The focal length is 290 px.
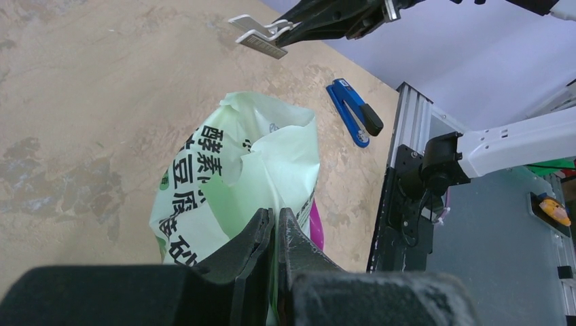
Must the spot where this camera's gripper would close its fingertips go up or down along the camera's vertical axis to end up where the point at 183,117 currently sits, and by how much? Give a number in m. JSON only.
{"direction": "up", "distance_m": 0.102}

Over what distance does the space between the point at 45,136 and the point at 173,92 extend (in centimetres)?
18.2

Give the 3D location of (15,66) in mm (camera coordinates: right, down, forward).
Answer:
(-377, -134, 393)

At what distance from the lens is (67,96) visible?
0.41 metres

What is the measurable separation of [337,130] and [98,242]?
0.44 meters

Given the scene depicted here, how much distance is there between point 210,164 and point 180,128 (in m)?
0.28

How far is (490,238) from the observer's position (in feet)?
2.11

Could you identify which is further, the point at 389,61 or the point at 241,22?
the point at 389,61

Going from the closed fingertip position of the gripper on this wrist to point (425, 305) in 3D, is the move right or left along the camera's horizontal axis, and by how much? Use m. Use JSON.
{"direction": "right", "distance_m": 0.022}

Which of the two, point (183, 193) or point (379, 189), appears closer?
point (183, 193)

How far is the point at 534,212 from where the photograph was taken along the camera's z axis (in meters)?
0.75

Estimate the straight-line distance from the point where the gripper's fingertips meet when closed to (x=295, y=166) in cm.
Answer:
6.0

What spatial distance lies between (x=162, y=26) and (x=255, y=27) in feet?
1.10

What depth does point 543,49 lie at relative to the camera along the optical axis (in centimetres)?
58.5

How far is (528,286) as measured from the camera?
632mm

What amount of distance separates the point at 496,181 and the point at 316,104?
0.52 meters

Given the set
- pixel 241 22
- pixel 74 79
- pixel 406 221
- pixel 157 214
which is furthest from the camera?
pixel 406 221

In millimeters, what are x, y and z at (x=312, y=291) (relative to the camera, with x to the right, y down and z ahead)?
(2, 14, 32)

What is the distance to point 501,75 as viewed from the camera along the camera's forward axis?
2.143 feet

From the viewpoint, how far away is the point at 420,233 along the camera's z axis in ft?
1.84

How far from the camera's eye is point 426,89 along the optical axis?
0.75m

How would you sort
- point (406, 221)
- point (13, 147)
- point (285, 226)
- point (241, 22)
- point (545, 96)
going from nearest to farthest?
point (285, 226)
point (241, 22)
point (13, 147)
point (406, 221)
point (545, 96)

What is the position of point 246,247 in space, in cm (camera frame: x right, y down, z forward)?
(-1.4, 2.6, 9.2)

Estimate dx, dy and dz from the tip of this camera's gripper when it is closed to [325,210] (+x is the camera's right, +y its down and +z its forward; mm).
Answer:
(64, 52, 356)

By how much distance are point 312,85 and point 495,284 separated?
56.1 cm

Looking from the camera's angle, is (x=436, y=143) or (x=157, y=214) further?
(x=436, y=143)

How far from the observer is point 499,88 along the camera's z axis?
67.9cm
